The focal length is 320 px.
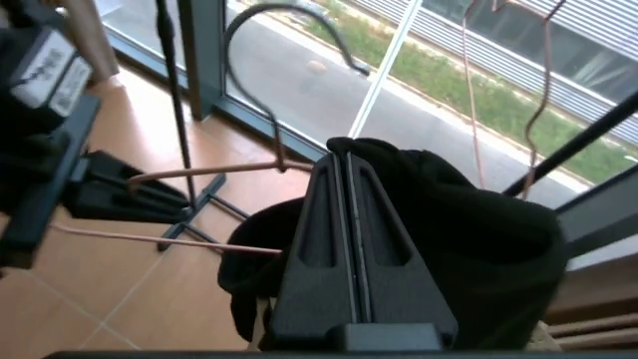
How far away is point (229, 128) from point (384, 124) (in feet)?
2.479

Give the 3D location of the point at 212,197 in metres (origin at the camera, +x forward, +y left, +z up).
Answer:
(1.324, 0.425, -0.075)

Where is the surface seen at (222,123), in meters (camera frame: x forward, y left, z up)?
(1.570, 0.456, 0.278)

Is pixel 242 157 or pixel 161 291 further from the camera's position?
pixel 242 157

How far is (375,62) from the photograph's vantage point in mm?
1055

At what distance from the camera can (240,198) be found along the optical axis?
1373 mm

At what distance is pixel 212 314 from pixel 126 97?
3.588 ft

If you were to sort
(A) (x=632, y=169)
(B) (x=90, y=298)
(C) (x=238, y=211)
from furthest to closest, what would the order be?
(C) (x=238, y=211), (B) (x=90, y=298), (A) (x=632, y=169)

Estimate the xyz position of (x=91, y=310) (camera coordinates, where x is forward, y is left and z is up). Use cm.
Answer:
(101.6, 72.1, -42.1)

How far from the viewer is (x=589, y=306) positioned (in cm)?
101.8

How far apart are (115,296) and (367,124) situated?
1.092m

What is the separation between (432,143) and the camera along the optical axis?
1204 mm

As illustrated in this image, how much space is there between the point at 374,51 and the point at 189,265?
3.235ft

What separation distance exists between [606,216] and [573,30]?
50.8 centimetres

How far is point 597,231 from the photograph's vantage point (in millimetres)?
881

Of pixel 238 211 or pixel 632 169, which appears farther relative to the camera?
pixel 238 211

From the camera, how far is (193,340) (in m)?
1.044

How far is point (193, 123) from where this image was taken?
60.09 inches

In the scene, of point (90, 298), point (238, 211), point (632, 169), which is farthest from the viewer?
point (238, 211)

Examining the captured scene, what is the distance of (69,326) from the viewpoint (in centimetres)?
98.1

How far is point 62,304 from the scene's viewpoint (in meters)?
1.005

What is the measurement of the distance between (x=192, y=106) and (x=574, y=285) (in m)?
1.662

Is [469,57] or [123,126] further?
[123,126]
